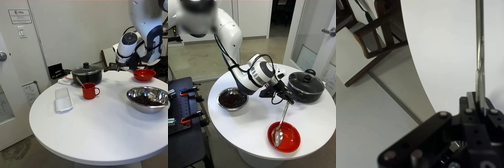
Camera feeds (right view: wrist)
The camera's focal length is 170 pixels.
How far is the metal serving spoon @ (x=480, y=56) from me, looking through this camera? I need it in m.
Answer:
approximately 0.133 m
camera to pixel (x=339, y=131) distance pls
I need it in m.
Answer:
approximately 1.187 m
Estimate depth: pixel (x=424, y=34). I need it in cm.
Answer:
approximately 32.6 cm
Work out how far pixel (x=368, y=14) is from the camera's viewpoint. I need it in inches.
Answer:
approximately 47.0 in
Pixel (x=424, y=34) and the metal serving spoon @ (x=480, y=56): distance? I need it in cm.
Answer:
approximately 21.0 cm
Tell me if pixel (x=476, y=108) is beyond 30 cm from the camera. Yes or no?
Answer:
no
